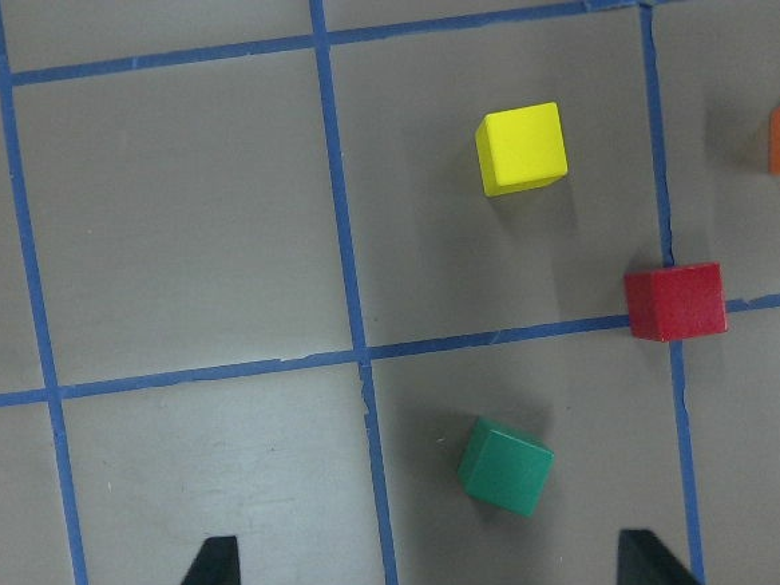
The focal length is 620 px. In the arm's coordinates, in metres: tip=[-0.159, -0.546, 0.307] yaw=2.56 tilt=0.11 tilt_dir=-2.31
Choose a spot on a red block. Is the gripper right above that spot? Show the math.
Red block: pixel (673, 301)
Going straight down, the gripper lands at: (389, 395)
Gap right in the picture ≈ 0.195 m
Gap up in the picture ≈ 0.066 m
Picture right, in the arm's axes = (cos(yaw), sin(yaw)) = (cos(2.56), sin(2.56)) = (-0.836, 0.549)
Picture up, in the arm's axes = (-sin(yaw), cos(yaw)) = (-0.549, -0.836)
Move = gap right * picture right + gap up * picture up = 0.195 * (-0.836, 0.549) + 0.066 * (-0.549, -0.836) = (-0.199, 0.052) m
New position = tip + move = (-0.159, -0.546) + (-0.199, 0.052) = (-0.358, -0.494) m
Length of the move = sqrt((-0.199)^2 + 0.052^2) = 0.206 m
Lined up (within 0.02 m)? 0.206 >= 0.02, so no
